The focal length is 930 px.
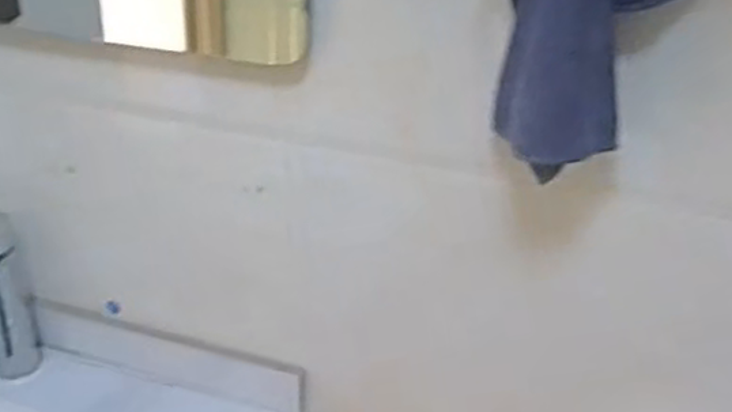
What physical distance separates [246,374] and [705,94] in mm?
484

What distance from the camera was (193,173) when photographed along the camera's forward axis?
801mm

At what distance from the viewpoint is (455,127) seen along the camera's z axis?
691mm

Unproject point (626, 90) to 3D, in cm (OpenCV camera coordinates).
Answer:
(16.9, -7.6, 63.4)

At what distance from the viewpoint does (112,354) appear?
0.926 metres

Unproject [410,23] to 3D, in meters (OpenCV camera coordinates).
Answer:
(0.031, -0.130, 0.667)

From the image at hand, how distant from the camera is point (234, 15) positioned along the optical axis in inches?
88.35

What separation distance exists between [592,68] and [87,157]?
0.477m

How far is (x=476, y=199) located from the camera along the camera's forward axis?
71.9 cm

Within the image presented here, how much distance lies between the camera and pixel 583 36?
567 millimetres

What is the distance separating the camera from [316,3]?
0.672 m

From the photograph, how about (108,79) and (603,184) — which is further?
(108,79)

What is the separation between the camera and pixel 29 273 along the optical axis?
0.909 m

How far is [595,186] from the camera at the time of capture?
68.0 cm

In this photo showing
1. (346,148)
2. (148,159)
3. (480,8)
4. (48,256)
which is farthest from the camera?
(48,256)

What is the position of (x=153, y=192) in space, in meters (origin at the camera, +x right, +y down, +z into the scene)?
(-0.196, -0.012, 0.838)

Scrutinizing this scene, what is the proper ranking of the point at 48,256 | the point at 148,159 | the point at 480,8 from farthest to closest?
the point at 48,256, the point at 148,159, the point at 480,8

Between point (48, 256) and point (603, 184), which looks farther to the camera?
point (48, 256)

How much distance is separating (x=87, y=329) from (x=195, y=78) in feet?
1.070

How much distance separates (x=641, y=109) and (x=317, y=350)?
36.9cm

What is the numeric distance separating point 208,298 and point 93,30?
0.843m

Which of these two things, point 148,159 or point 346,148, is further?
point 148,159

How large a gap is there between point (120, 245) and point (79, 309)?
0.313 feet
